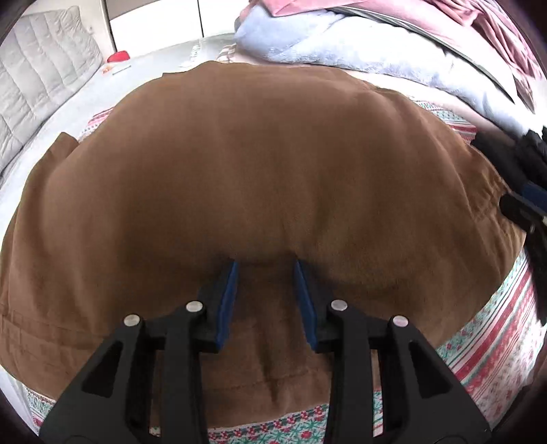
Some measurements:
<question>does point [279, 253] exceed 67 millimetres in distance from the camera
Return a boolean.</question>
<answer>true</answer>
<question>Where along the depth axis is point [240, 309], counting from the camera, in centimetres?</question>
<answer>10.6 centimetres</answer>
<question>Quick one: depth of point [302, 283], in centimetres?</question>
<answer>9.4 centimetres</answer>
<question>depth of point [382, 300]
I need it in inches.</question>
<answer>4.2 inches</answer>
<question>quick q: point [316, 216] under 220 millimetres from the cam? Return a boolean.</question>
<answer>true</answer>
